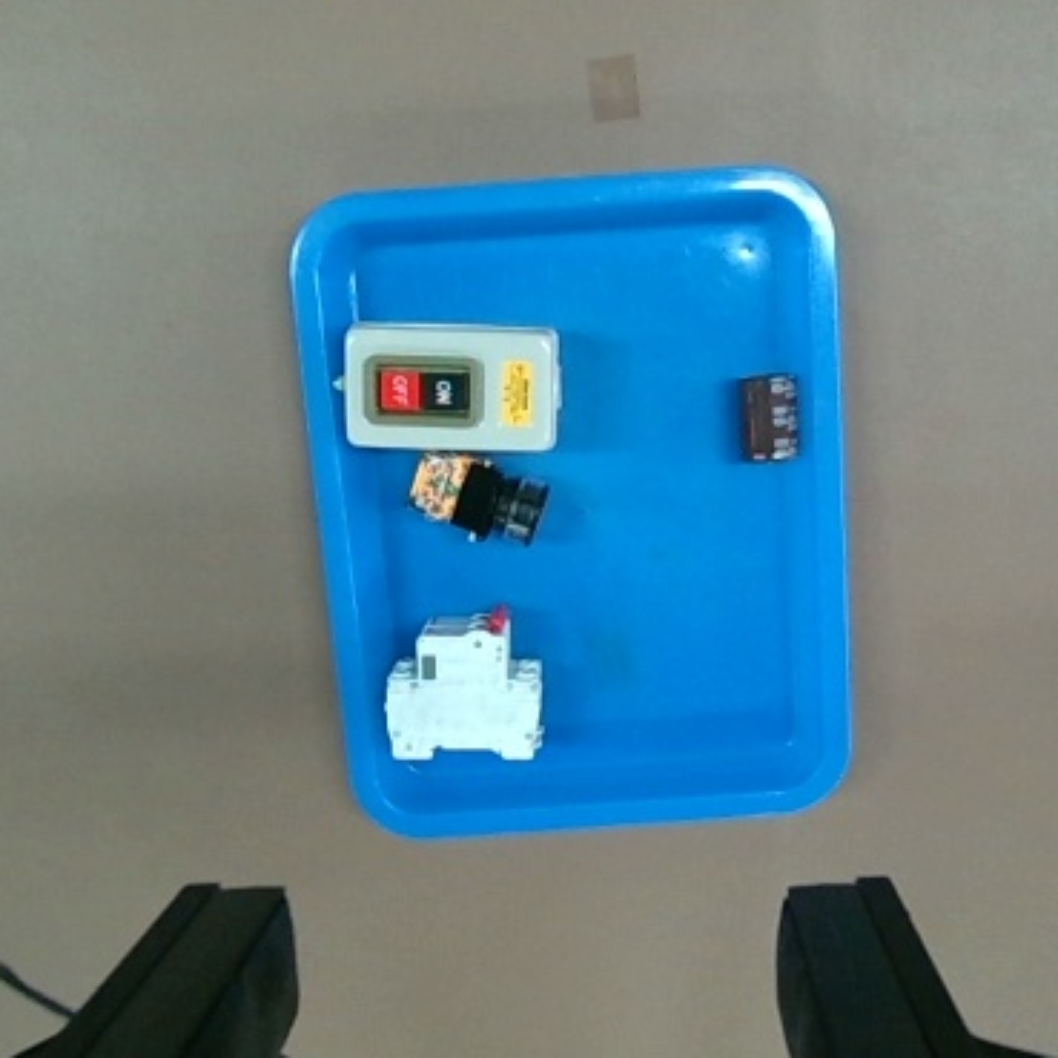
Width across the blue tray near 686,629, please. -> 26.4 cm
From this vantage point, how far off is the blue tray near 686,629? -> 60.4 cm
